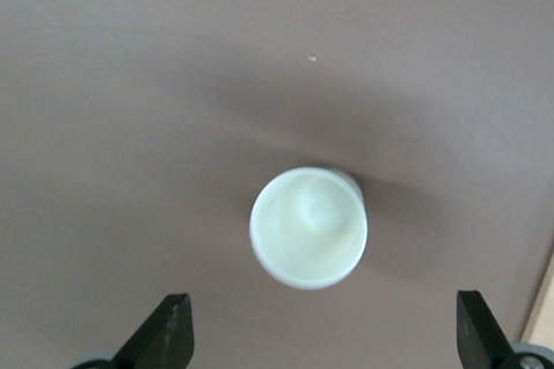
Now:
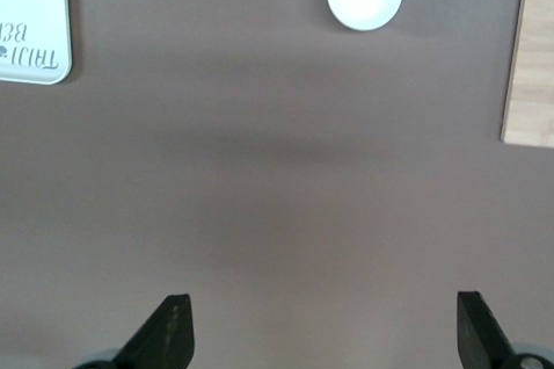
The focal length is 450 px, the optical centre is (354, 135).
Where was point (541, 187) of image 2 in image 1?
out of view
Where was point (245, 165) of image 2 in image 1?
out of view
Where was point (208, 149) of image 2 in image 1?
[53, 347]
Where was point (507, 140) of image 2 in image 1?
out of view
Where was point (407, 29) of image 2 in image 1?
[372, 264]
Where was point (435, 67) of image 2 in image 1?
[400, 329]
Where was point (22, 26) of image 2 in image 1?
out of view
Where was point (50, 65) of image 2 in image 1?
out of view
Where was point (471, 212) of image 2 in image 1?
out of view
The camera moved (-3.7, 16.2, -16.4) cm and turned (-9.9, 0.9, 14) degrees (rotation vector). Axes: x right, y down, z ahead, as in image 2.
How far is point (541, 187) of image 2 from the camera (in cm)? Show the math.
In image 1: out of view, so can't triangulate
Depth by eye ~ 57.2 cm
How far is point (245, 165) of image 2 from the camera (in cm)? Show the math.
In image 1: out of view, so can't triangulate
Depth by eye ~ 59.2 cm
